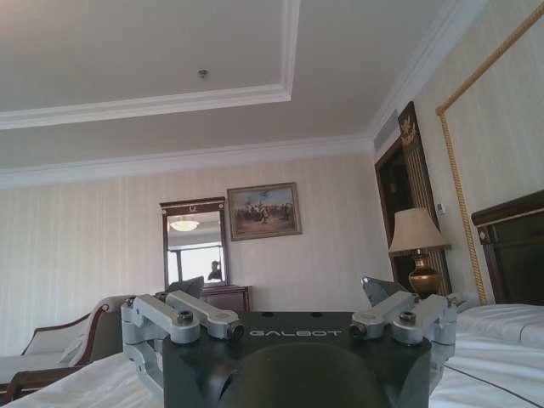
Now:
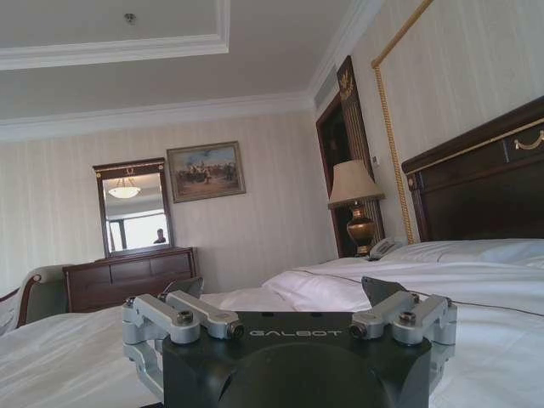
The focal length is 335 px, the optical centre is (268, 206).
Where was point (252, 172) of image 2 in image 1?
[308, 213]
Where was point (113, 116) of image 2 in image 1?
[180, 157]
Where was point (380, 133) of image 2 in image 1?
[446, 181]
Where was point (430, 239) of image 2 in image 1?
[508, 301]
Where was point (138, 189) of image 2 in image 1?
[197, 223]
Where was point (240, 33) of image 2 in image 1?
[303, 83]
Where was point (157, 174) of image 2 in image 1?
[217, 212]
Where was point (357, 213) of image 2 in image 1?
[420, 264]
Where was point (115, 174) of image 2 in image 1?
[179, 211]
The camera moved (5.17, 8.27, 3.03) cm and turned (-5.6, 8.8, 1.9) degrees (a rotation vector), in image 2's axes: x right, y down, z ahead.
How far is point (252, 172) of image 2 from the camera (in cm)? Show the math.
Same point in image 1: (308, 213)
Lens distortion: small
With the camera's turn undone = (308, 213) rotated by (5.6, -8.8, -1.9) degrees = (256, 180)
Shift in y = 180 − 172 = 8 px, too small to triangulate
Depth ≈ 360.9 cm
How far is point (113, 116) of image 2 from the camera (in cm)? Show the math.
Same point in image 1: (180, 157)
Lens distortion: small
With the camera's turn undone = (180, 157) rotated by (5.6, -8.8, -1.9) degrees = (117, 123)
Shift in y = 123 − 116 = 7 px, too small to triangulate
Depth ≈ 348.3 cm
